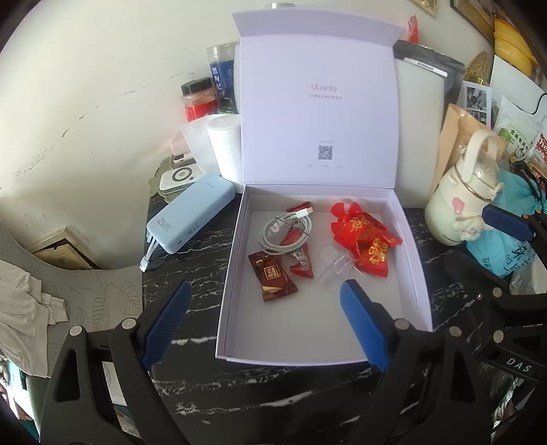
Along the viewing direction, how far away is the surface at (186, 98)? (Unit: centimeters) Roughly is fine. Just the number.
33

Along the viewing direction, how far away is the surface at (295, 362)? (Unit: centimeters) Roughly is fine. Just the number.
20

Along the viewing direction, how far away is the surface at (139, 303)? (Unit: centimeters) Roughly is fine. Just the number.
52

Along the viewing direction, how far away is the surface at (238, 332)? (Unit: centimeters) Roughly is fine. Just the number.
22

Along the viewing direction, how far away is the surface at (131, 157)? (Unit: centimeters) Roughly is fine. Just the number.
42

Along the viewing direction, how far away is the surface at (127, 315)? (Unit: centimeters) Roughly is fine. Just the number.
49

